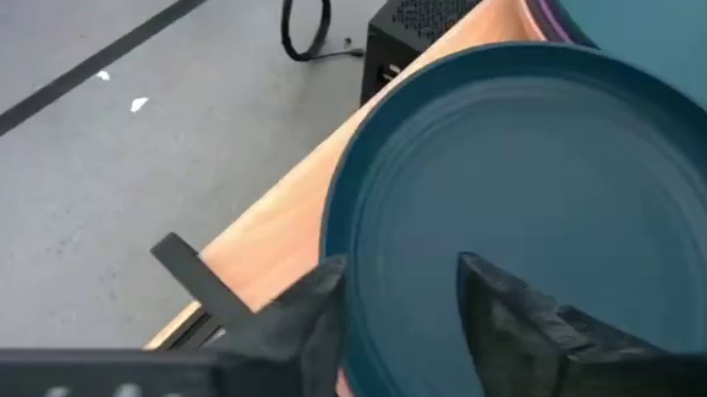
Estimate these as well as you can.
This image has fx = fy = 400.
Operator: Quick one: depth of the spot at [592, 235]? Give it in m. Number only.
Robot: 0.191
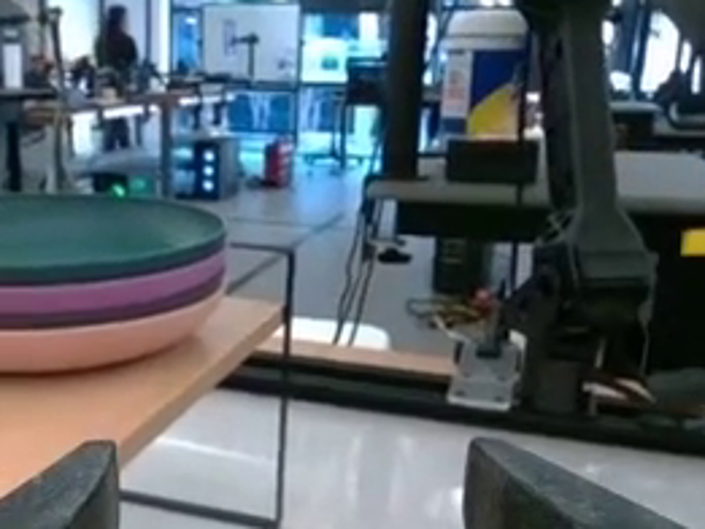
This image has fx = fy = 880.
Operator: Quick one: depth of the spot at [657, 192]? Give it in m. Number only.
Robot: 1.126
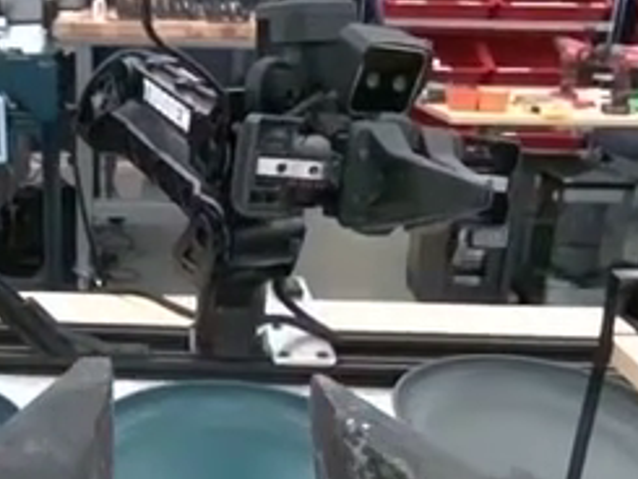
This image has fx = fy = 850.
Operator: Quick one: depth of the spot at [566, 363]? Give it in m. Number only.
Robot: 0.723
